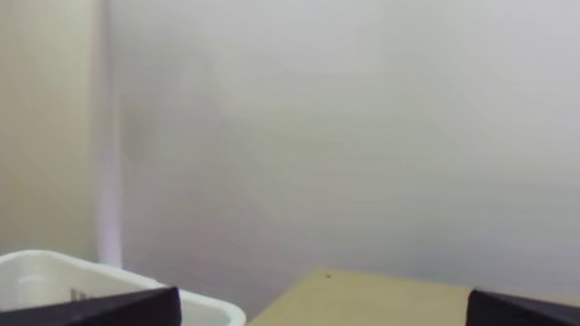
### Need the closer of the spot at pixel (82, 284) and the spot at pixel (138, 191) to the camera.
The spot at pixel (82, 284)

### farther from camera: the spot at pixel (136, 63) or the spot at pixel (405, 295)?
The spot at pixel (136, 63)

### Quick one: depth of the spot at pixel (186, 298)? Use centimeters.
About 53.4 cm

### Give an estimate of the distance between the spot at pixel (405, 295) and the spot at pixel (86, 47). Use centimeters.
About 64.9 cm

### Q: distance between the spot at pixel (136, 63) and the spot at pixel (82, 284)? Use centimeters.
About 35.8 cm

